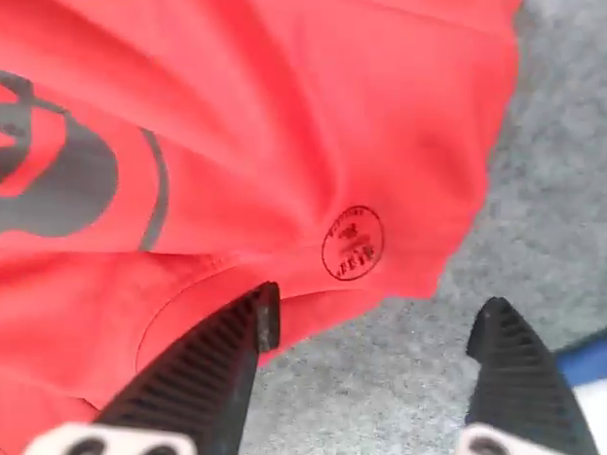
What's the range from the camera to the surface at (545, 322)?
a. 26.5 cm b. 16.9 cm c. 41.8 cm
b.
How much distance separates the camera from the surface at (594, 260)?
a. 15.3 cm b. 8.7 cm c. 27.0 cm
a.
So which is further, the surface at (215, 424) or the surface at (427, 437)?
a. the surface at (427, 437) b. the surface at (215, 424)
a.
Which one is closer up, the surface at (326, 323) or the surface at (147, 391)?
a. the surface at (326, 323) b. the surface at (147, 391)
b.
